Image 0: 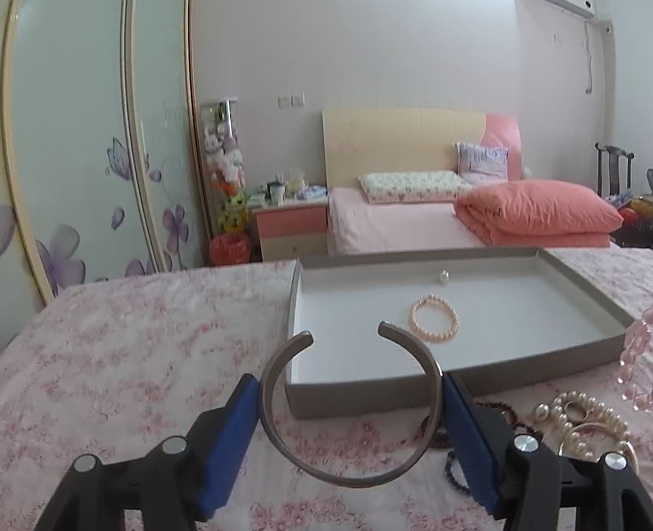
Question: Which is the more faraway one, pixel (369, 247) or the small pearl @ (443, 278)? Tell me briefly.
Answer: Pixel (369, 247), I'd say.

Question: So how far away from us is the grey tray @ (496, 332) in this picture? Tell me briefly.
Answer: Looks like 27.8 cm.

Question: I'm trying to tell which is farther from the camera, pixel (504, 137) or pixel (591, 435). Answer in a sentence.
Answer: It would be pixel (504, 137).

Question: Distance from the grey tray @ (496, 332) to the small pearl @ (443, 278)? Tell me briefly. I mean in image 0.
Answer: Roughly 10.5 cm.

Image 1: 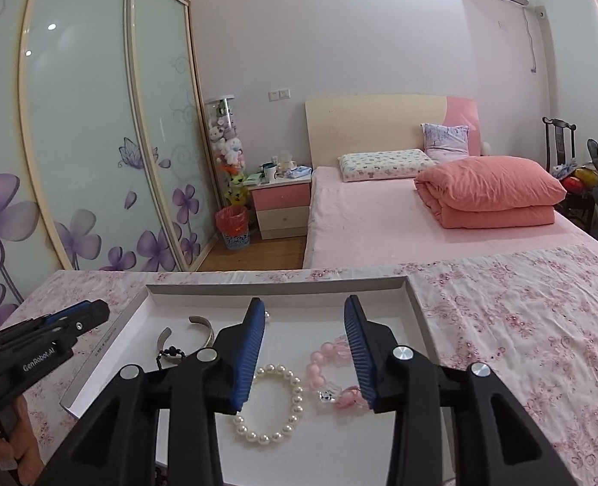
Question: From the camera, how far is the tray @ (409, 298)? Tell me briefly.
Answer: Around 24.5 cm.

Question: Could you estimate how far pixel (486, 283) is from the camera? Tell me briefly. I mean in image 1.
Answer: About 26.5 cm.

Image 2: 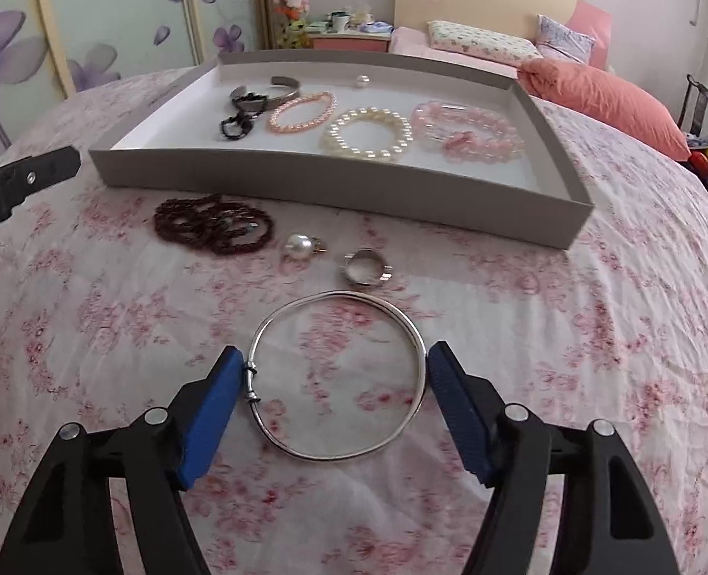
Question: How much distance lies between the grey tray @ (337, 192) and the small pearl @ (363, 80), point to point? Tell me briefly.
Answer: Around 17.9 cm, point to point.

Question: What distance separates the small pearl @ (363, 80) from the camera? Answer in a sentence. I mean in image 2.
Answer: The depth is 26.1 cm.

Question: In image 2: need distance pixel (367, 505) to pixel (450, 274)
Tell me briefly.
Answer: Somewhere around 10.5 cm.

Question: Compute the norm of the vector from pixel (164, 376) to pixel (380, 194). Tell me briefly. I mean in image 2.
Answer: About 12.9 cm, straight-line.

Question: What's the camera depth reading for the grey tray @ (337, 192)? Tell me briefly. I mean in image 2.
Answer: About 15.9 cm from the camera.

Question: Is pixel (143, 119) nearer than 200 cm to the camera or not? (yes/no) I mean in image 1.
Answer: Yes

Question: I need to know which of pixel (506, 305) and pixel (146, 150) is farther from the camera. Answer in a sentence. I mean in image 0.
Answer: Pixel (146, 150), it's more distant.

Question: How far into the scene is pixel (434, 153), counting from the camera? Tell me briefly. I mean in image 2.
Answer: 20.4 cm, roughly.

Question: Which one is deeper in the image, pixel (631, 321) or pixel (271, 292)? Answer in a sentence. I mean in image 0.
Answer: Pixel (271, 292) is further.

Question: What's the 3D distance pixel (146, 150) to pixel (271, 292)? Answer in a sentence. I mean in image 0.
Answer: They're about 143.7 cm apart.

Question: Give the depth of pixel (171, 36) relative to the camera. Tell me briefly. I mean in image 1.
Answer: Somewhere near 138.5 cm.

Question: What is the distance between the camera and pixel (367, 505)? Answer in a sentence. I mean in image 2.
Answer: The camera is 9.3 cm from pixel (367, 505).

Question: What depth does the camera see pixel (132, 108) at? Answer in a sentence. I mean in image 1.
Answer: The depth is 116.4 cm.

